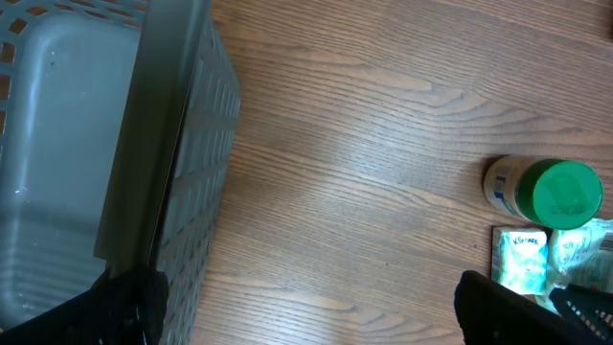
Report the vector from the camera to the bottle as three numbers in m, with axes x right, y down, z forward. (0.223, 0.016, 0.285)
